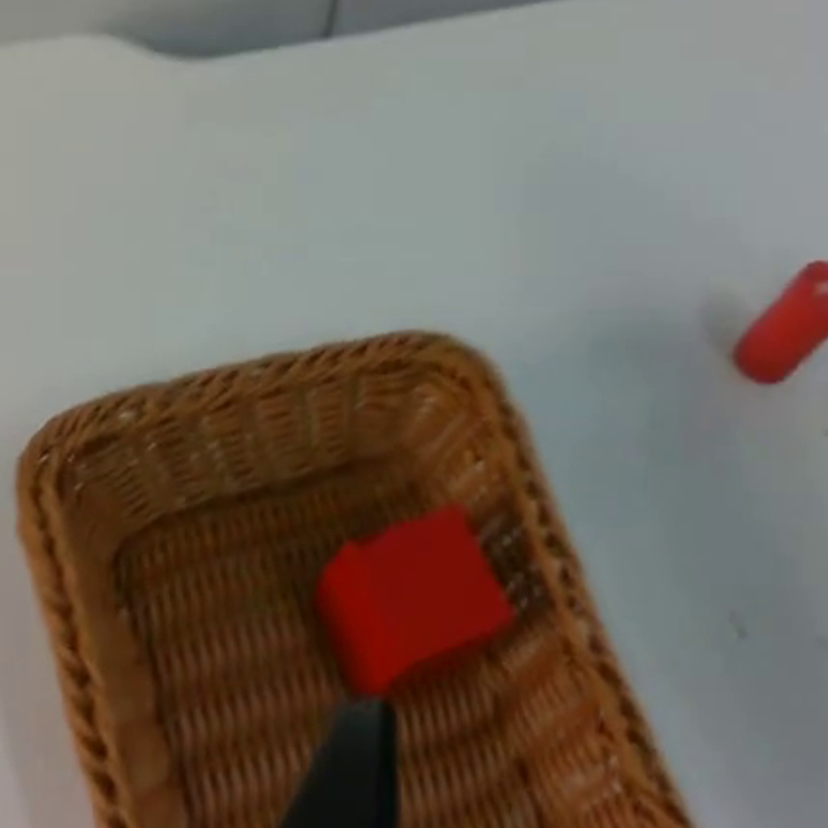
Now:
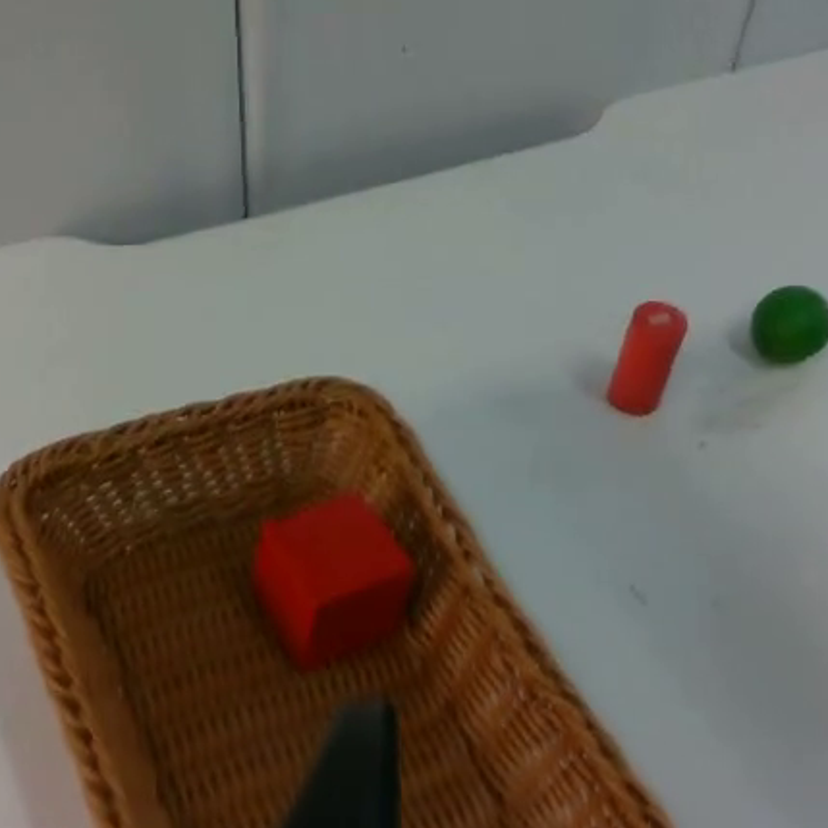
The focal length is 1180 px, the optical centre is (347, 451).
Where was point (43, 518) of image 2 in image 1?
[76, 489]
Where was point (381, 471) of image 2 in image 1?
[477, 460]
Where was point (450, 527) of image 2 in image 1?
[556, 561]
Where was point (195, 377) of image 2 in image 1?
[257, 270]
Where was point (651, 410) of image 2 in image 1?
[782, 378]
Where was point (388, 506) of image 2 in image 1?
[480, 504]
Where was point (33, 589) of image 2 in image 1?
[65, 613]
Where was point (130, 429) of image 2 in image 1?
[192, 385]
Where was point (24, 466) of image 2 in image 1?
[59, 426]
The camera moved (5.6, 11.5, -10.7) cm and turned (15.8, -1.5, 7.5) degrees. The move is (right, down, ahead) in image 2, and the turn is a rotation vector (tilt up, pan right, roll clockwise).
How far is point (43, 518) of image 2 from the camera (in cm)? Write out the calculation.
Match in image 1: (76, 489)
Lens distortion: small
Corrected for the turn = (76, 489) rotated by (-15.8, 1.5, -7.5) degrees = (125, 860)
Parallax in y = 860 - 518 = 342 px
Pixels from centre = 860 - 451 = 409 px
Depth = (focal length * move down - pixels from centre * move ahead) / parallax = (1180 * 11.5 - 409 * (-10.7)) / 342 = (13570 - (-4376.3)) / 342 = 17946.3 / 342 = 52.5 cm
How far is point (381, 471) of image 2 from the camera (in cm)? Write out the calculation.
Match in image 1: (477, 460)
Lens distortion: small
Corrected for the turn = (477, 460) rotated by (-15.8, 1.5, -7.5) degrees = (536, 774)
Parallax in y = 774 - 471 = 303 px
Pixels from centre = 774 - 451 = 323 px
Depth = (focal length * move down - pixels from centre * move ahead) / parallax = (1180 * 11.5 - 323 * (-10.7)) / 303 = (13570 - (-3456.1)) / 303 = 17026.1 / 303 = 56.2 cm
